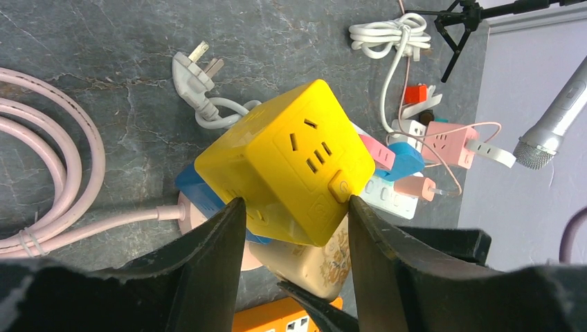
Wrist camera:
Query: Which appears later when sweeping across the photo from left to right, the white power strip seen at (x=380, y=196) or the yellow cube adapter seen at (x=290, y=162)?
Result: the white power strip
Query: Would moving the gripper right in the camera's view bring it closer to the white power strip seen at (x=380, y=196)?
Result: yes
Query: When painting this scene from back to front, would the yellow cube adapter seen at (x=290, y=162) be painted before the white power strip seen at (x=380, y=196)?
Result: no
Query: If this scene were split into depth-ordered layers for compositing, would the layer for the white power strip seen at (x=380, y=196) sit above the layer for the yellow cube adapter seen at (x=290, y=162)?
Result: no
